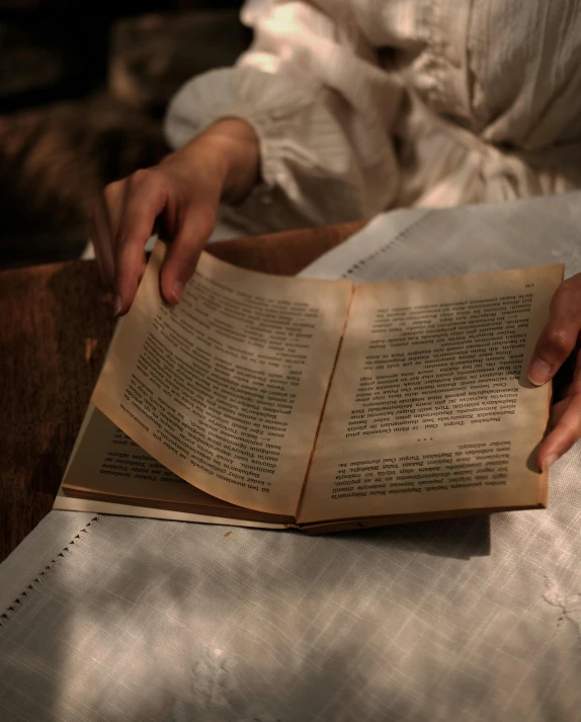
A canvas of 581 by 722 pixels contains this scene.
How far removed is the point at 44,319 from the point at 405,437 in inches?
12.7

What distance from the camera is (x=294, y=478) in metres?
0.42

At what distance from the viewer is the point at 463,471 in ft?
1.28

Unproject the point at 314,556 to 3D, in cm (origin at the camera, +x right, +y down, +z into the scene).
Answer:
(1, 11, 40)

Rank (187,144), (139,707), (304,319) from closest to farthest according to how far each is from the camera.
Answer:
(139,707), (304,319), (187,144)

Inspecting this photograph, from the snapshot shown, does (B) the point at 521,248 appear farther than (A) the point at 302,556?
Yes

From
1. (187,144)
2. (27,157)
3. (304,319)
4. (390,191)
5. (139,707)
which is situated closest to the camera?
(139,707)

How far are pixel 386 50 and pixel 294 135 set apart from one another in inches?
6.1

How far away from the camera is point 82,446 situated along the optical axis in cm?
46

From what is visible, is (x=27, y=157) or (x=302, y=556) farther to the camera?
(x=27, y=157)

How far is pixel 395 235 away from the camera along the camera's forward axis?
61 centimetres

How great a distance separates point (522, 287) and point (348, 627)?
0.26 metres

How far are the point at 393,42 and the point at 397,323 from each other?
0.38m

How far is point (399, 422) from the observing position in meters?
0.43

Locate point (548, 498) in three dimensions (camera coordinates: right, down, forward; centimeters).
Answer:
(15, 8, 41)

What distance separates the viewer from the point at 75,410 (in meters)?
0.50

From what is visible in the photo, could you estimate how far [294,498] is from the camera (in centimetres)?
41

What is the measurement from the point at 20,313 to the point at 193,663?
34 centimetres

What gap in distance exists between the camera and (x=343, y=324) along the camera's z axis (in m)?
0.51

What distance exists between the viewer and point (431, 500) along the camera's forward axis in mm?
384

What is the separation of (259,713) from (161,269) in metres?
0.30

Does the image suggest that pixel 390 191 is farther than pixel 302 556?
Yes

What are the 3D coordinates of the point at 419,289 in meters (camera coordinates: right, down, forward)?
(0.09, -0.05, 0.52)
